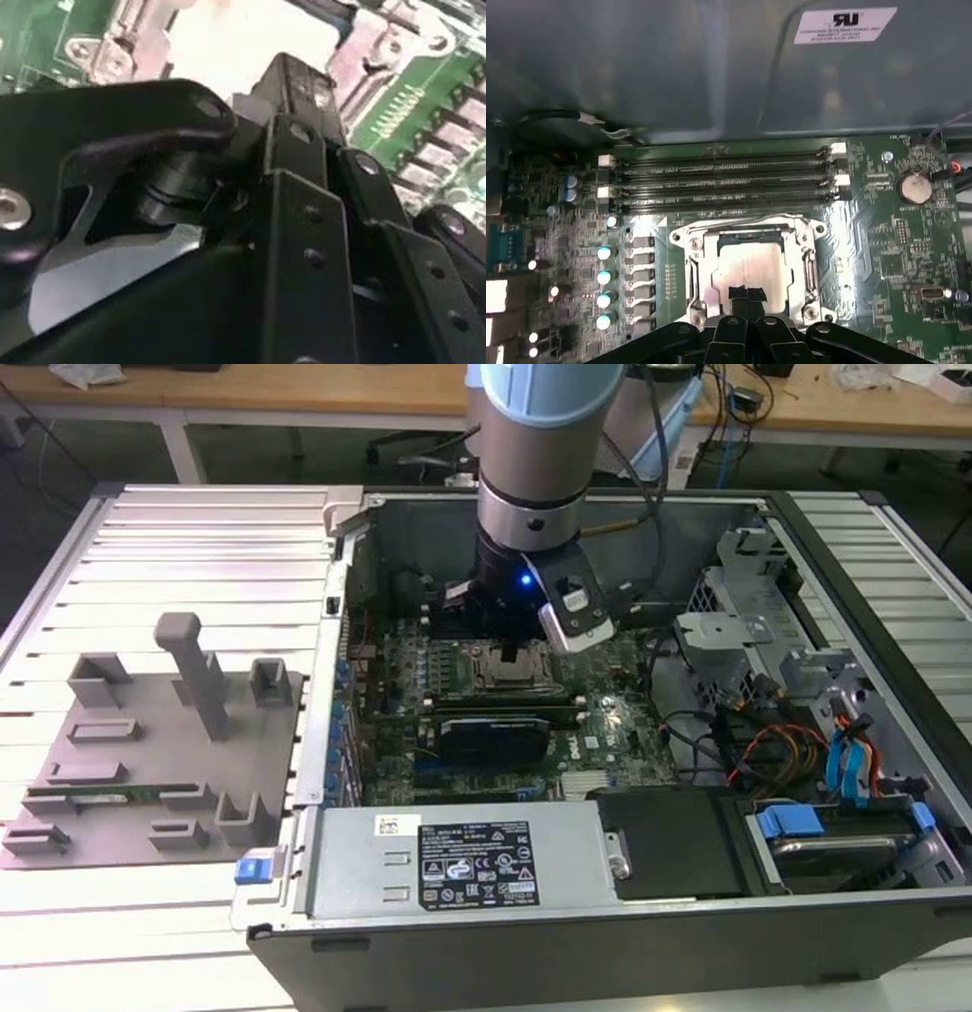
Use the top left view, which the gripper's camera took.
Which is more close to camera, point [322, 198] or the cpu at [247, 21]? Point [322, 198], by the look of it.
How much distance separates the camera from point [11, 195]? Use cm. Depth: 7.3 centimetres.
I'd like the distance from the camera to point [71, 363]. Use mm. Around 64 millimetres.
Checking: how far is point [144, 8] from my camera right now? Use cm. Depth: 17.3 centimetres.
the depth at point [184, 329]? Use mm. Estimated at 74 millimetres.
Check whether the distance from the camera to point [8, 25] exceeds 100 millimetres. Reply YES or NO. YES.
